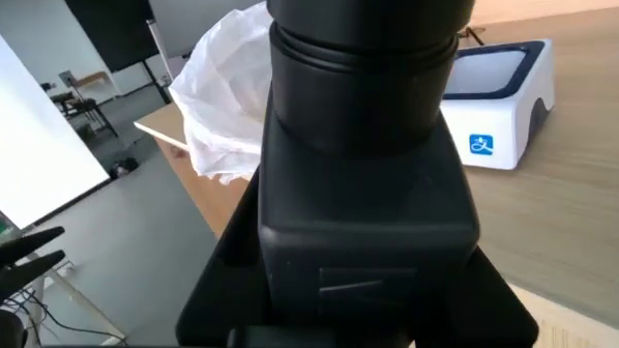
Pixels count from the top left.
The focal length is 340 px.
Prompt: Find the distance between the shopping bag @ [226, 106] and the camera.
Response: 499 mm

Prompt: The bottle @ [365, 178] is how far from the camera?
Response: 64 mm

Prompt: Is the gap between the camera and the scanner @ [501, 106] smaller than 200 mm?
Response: no

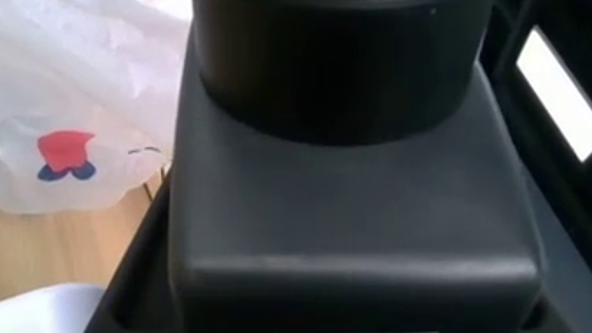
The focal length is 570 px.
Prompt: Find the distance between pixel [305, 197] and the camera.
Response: 61 mm

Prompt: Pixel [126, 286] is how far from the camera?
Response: 84 mm

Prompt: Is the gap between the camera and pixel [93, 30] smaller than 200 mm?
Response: yes

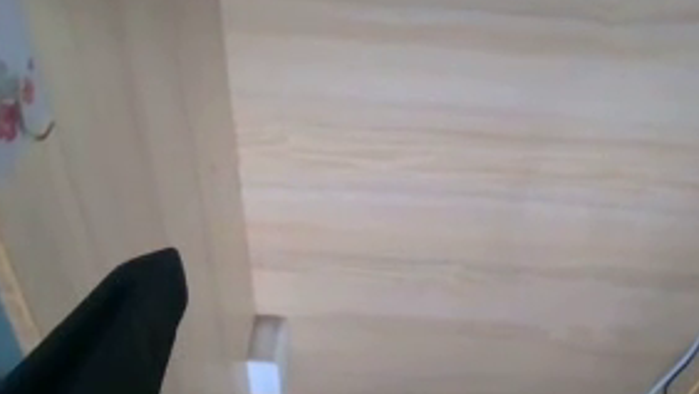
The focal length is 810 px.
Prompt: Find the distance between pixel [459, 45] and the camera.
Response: 810 mm

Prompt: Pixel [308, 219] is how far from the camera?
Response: 954 mm

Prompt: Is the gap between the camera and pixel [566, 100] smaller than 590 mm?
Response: no

